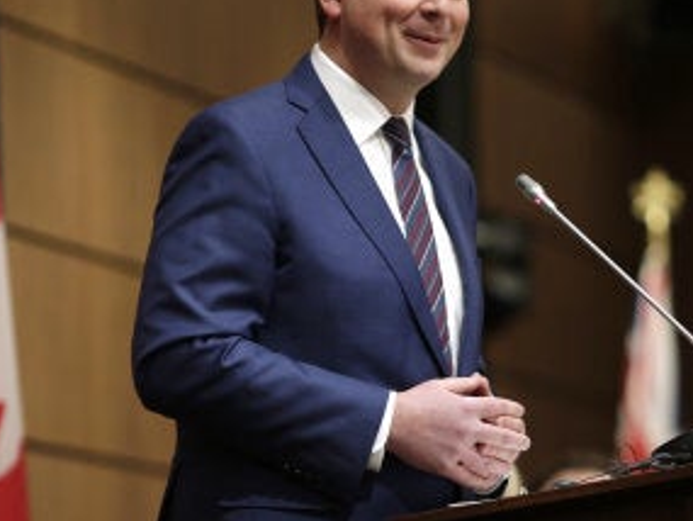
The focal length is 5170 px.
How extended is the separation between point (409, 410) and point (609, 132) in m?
14.2

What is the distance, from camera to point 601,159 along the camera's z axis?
66.4 ft

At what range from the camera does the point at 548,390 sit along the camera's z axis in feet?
62.7

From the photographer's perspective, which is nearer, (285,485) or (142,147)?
(285,485)

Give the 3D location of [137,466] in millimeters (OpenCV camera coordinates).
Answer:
(-538, 528, 13313)

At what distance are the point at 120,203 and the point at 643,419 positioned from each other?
4.94m

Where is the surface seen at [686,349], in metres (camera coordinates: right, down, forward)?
(1.36, 0.35, 20.63)

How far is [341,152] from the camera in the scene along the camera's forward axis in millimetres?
6669

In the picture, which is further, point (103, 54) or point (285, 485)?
point (103, 54)

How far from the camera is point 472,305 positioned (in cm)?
682

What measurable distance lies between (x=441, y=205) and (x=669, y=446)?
91 cm

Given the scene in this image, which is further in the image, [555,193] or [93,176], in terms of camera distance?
[555,193]

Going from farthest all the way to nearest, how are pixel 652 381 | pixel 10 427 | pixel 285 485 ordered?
pixel 652 381
pixel 10 427
pixel 285 485

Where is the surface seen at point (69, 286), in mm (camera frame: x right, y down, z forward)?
(-686, 63, 12816)

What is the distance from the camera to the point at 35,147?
40.6 feet

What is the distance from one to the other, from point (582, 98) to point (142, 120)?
6.65m

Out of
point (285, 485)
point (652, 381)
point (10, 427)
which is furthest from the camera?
point (652, 381)

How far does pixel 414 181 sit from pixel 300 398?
72 centimetres

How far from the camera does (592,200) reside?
20007 mm

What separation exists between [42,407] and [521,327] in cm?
656

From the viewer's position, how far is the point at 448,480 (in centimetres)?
660

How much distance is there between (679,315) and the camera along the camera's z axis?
20799mm

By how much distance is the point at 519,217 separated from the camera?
18589 mm
